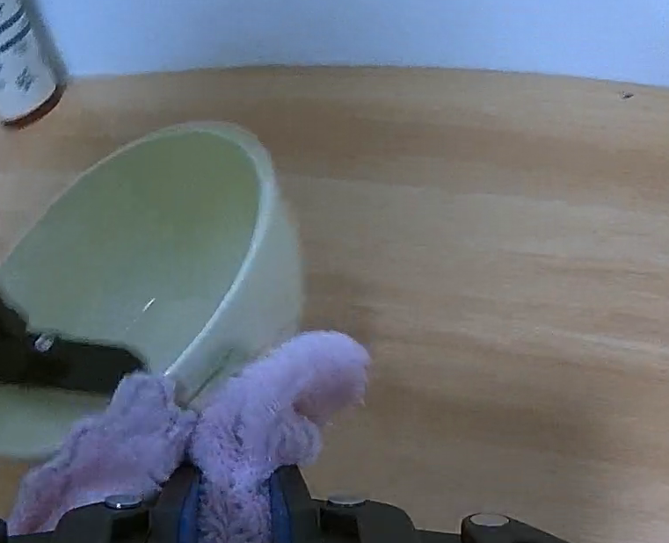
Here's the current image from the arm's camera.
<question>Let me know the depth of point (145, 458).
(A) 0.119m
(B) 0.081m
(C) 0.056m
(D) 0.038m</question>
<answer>(A) 0.119m</answer>
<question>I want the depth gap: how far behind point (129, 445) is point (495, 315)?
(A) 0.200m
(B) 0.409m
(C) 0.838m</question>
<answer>(A) 0.200m</answer>
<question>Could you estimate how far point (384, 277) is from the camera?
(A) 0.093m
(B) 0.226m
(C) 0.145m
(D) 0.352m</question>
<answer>(D) 0.352m</answer>
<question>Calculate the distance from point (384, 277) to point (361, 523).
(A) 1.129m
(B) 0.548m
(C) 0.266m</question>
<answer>(C) 0.266m</answer>
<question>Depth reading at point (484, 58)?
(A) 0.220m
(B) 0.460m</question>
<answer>(B) 0.460m</answer>
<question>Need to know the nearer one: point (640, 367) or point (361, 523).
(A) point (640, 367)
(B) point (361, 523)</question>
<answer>(B) point (361, 523)</answer>
